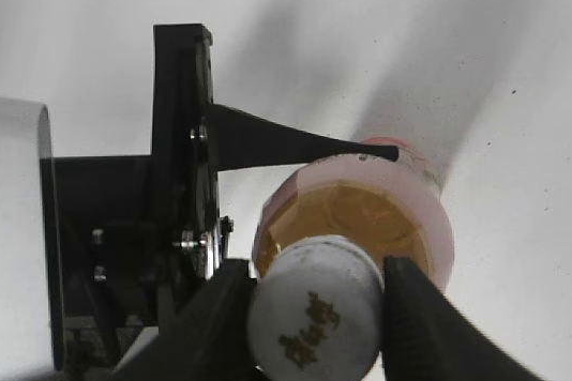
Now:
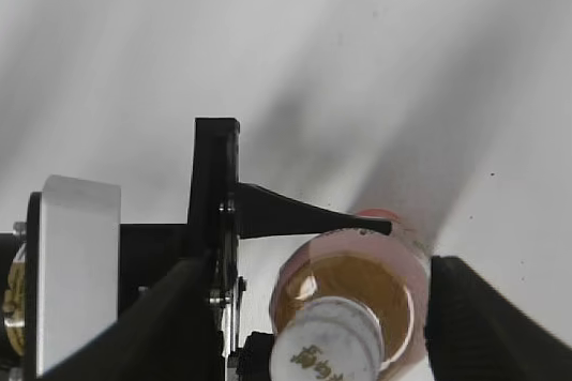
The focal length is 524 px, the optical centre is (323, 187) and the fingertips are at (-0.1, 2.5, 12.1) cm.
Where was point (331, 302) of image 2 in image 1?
[319, 246]
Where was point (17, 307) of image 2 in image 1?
out of view
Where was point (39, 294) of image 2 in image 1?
out of view
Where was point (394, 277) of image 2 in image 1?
[401, 212]
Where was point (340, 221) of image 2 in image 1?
[335, 147]
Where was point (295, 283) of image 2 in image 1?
[279, 221]
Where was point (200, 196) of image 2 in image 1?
[165, 121]
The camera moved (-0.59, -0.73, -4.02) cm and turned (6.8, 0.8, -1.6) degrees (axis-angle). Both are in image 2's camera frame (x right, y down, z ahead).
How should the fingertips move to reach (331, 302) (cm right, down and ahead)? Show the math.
In image 1: (319, 246)
Lens distortion: small
With the camera's turn undone = (319, 246) rotated by (-6.8, -0.8, 1.6) degrees = (309, 310)
Parallax in x = 309 − 331 = -22 px
Pixels from centre = 309 − 323 = -14 px
Depth = (focal length × move right − pixels from centre × move ahead) ÷ parallax = (524 × (-0.59) − (-14) × (-4.02)) ÷ (-22) = (-309.16 − 56.28) ÷ (-22) = -365.44 ÷ (-22) = 16.6 cm
Right of the camera = (x − centre x) × depth ÷ focal length = (331 − 323) × 16.6 ÷ 524 = 0.3 cm
Down from the camera = (y − centre y) × depth ÷ focal length = (302 − 187) × 16.6 ÷ 524 = 3.6 cm
From the fingertips = (right, down, depth) − fingertips = (0.3, 3.6, 16.6) − (-0.1, 2.5, 12.1) = (0.4, 1.1, 4.5) cm
Would closing now pinch that exact spot? no
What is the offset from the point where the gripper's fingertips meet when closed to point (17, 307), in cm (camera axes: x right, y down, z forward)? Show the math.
In image 1: out of view, so can't triangulate
Estimated depth ≈ 22.1 cm
Right of the camera = (x − centre x) × depth ÷ focal length = (17 − 323) × 22.1 ÷ 524 = -12.9 cm
Down from the camera = (y − centre y) × depth ÷ focal length = (307 − 187) × 22.1 ÷ 524 = 5.1 cm
From the fingertips = (right, down, depth) − fingertips = (-12.9, 5.1, 22.1) − (-0.1, 2.5, 12.1) = (-12.8, 2.6, 10.0) cm
Would closing now pinch that exact spot? no
